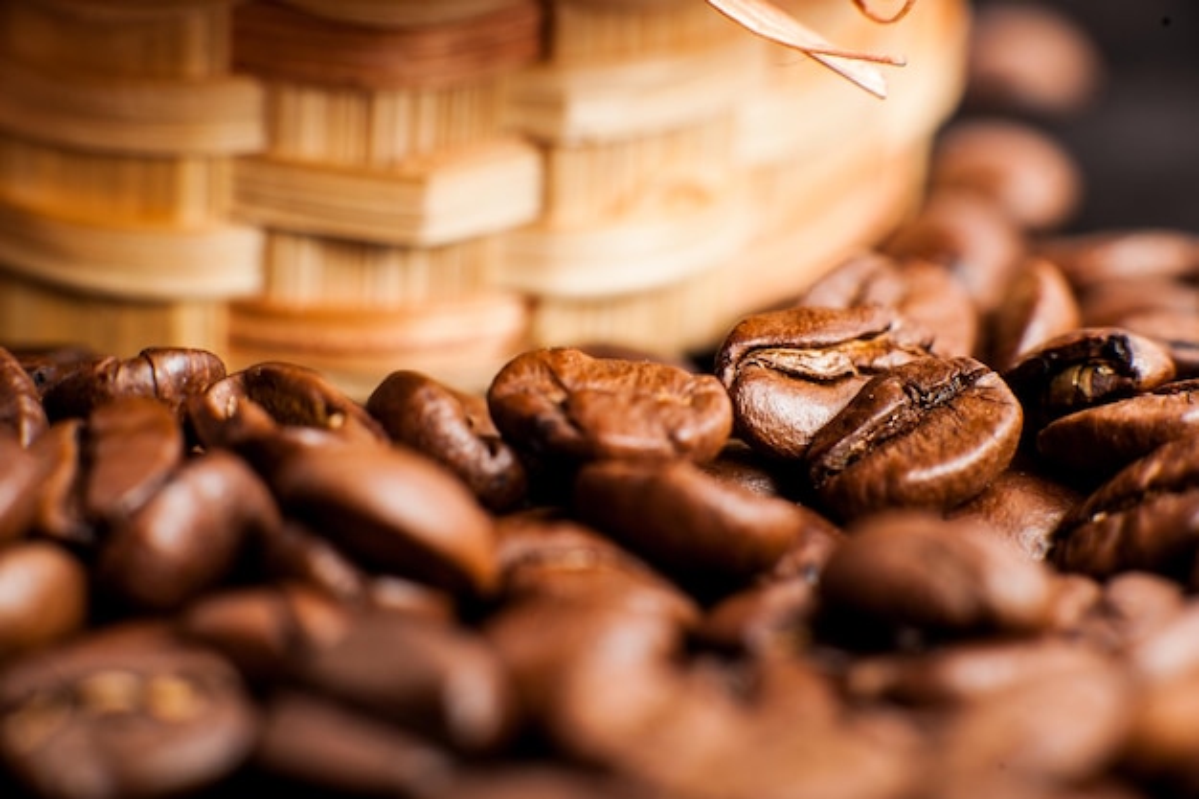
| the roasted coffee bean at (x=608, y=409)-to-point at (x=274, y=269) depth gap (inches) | 1.2 |
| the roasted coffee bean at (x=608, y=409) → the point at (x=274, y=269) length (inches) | 1.5 |
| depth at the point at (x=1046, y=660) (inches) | 3.8 |
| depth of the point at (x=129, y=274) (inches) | 5.4 |
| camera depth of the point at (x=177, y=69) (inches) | 5.3 |
